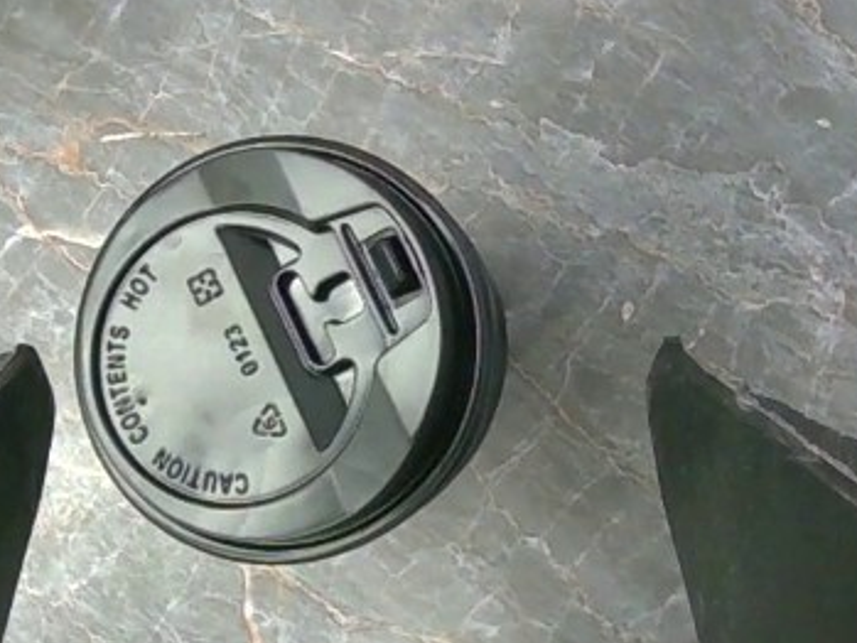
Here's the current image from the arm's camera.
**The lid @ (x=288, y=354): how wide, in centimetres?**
8.7 centimetres

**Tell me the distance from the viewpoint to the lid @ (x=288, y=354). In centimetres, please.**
21.0 centimetres

